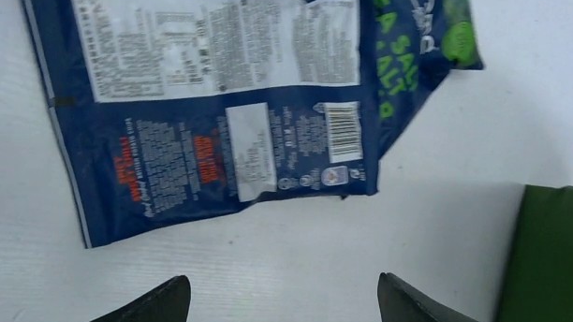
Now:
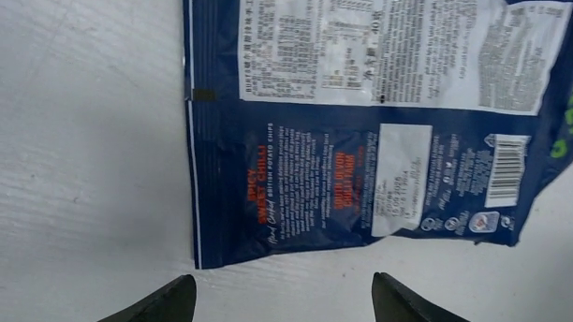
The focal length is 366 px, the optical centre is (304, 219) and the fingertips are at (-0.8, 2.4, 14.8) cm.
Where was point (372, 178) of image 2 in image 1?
[229, 153]
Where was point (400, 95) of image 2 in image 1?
[236, 82]
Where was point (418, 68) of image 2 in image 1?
[244, 59]
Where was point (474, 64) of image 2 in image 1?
[288, 50]
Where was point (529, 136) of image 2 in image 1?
[358, 101]
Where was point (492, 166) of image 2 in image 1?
[328, 128]
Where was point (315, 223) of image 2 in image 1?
[187, 196]
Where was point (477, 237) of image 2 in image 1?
[335, 191]
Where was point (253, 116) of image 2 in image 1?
[111, 114]
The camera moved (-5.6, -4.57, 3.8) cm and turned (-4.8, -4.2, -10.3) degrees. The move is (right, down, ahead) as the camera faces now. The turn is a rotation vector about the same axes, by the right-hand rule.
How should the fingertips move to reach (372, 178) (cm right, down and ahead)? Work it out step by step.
In image 1: (229, 153)
Lens distortion: small
Corrected for the turn = (229, 153) rotated by (4.8, 4.2, 10.3) degrees = (271, 112)
Parallax in x = 271 - 372 = -101 px
Pixels from centre = 271 - 304 = -33 px
Depth = (focal length * move right - pixels from centre * move ahead) / parallax = (366 * (-5.6) - (-33) * 3.8) / (-101) = (-2049.6 - (-125.4)) / (-101) = -1924.2 / (-101) = 19.1 cm
Right of the camera = (x - centre x) * depth / focal length = (372 - 304) * 19.1 / 366 = 3.5 cm
Down from the camera = (y - centre y) * depth / focal length = (178 - 219) * 19.1 / 366 = -2.1 cm
From the fingertips = (right, down, depth) - fingertips = (3.5, -2.1, 19.1) - (-0.8, 2.4, 14.8) = (4.3, -4.5, 4.3) cm
If I closed now, would that point be between the fingertips? no
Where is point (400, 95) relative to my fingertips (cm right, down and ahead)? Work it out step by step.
In image 1: (236, 82)
Lens distortion: small
Corrected for the turn = (236, 82) rotated by (4.8, 4.2, 10.3) degrees = (290, 39)
Parallax in x = 290 - 400 = -110 px
Pixels from centre = 290 - 304 = -14 px
Depth = (focal length * move right - pixels from centre * move ahead) / parallax = (366 * (-5.6) - (-14) * 3.8) / (-110) = (-2049.6 - (-53.2)) / (-110) = -1996.4 / (-110) = 18.1 cm
Right of the camera = (x - centre x) * depth / focal length = (400 - 304) * 18.1 / 366 = 4.7 cm
Down from the camera = (y - centre y) * depth / focal length = (95 - 219) * 18.1 / 366 = -6.1 cm
From the fingertips = (right, down, depth) - fingertips = (4.7, -6.1, 18.1) - (-0.8, 2.4, 14.8) = (5.5, -8.5, 3.3) cm
If I closed now, would that point be between the fingertips? no
